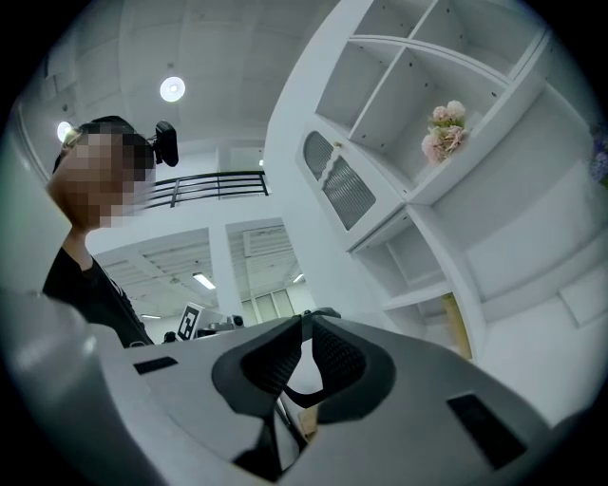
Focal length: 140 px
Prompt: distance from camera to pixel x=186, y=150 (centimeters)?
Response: 267.2 cm

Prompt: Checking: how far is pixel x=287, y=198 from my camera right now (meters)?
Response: 1.833 m

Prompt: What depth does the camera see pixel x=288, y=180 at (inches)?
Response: 67.2 in

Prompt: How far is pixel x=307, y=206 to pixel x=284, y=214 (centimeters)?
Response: 71.0 cm

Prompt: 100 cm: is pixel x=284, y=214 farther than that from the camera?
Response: yep

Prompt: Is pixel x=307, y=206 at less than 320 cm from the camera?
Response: yep

